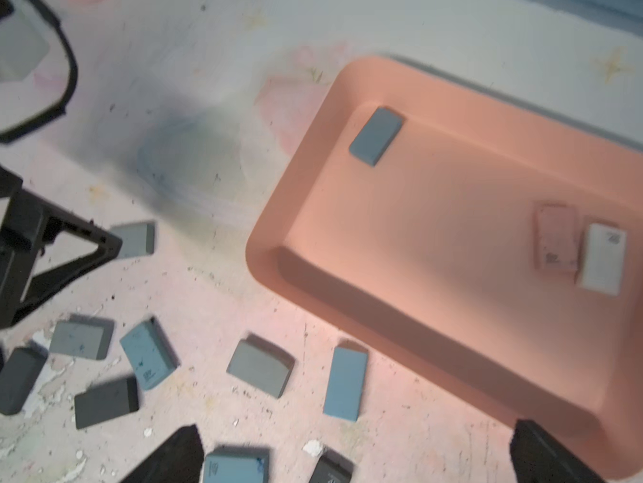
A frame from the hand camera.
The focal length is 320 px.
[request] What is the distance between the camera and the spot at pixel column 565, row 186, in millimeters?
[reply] Around 241mm.
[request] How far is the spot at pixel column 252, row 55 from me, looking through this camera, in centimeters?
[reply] Around 33.3cm.
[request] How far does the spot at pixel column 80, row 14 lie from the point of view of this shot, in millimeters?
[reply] Around 390mm.
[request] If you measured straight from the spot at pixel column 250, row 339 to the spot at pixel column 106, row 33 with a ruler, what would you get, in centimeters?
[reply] Around 35.1cm.
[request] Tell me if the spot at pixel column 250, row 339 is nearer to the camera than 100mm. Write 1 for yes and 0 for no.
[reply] 0
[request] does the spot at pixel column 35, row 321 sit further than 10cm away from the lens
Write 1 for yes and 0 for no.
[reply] 1
